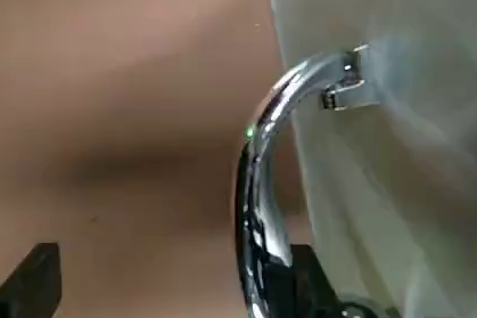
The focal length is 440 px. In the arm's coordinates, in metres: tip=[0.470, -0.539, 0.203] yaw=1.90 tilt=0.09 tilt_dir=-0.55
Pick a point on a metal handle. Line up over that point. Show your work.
Metal handle: at (332, 76)
Going straight down, the gripper lands at: (210, 130)
Offset right in the image ≈ 0.059 m
Offset up in the image ≈ 0.059 m
Image right, in the arm's axes = (cos(yaw), sin(yaw)) = (cos(1.90), sin(1.90)) = (-0.323, 0.946)
Image up, in the arm's axes = (-sin(yaw), cos(yaw)) = (-0.946, -0.323)
Move = offset right × image right + offset up × image up = 0.059 × (-0.323, 0.946) + 0.059 × (-0.946, -0.323) = (-0.075, 0.037) m
Target = tip + move = (0.470, -0.539) + (-0.075, 0.037) = (0.395, -0.502) m
Length of the move = √((-0.075)² + 0.037²) = 0.084 m
Lined up to begin with (within 0.02 m)? 0.084 ≥ 0.02, so no
